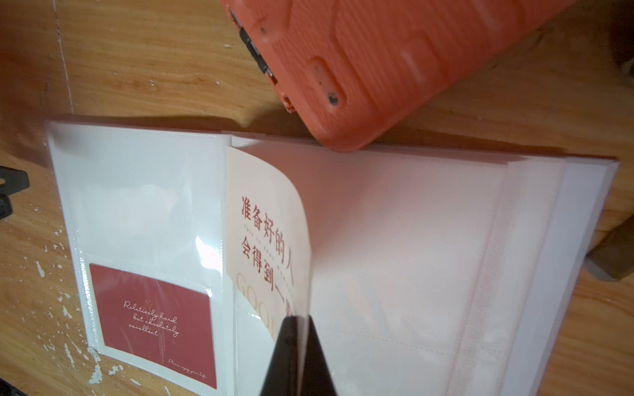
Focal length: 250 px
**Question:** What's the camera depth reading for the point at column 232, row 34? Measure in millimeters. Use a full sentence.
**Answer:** Relative to the camera, the point at column 232, row 34 sits at a depth of 163 mm.

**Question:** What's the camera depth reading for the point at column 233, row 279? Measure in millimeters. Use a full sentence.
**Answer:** Relative to the camera, the point at column 233, row 279 sits at a depth of 167 mm.

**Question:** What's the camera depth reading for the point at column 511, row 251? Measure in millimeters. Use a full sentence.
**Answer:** Relative to the camera, the point at column 511, row 251 sits at a depth of 157 mm.

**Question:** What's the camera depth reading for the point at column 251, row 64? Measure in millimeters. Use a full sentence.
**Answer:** Relative to the camera, the point at column 251, row 64 sits at a depth of 164 mm.

